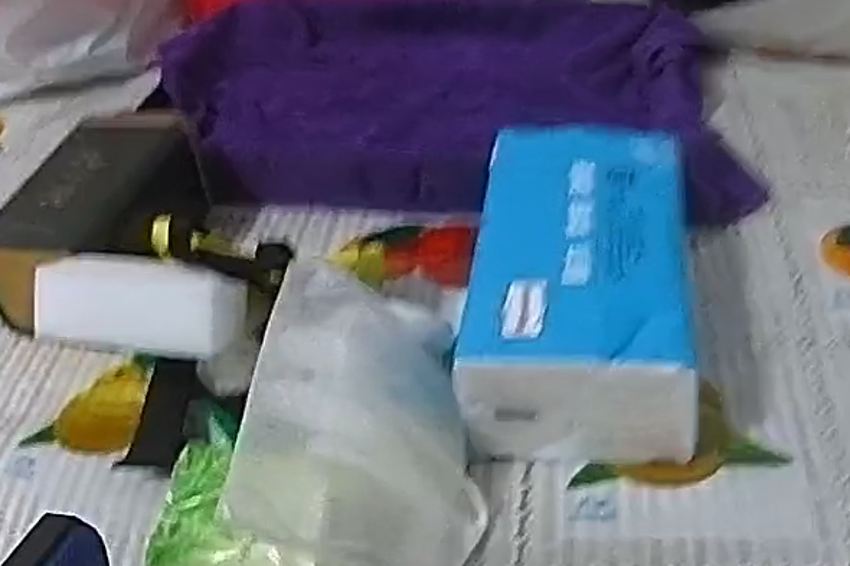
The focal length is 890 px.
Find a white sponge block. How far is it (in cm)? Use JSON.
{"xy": [136, 306], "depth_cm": 33.4}
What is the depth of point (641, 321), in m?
0.322
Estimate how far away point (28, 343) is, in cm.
42.2
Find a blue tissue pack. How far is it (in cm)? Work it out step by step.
Location: (576, 283)
Edges: (466, 295), (695, 295)
Apparent size = 695 - 466 = 229 px
Real size ≈ 8.8 cm
Distance from the camera = focal length × real size / apparent size = 890 × 8.8 / 229 = 34.2 cm
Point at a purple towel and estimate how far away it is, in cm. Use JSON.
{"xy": [441, 95], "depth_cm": 56.5}
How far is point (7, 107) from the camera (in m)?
0.632
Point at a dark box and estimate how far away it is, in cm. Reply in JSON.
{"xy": [78, 205], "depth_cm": 40.0}
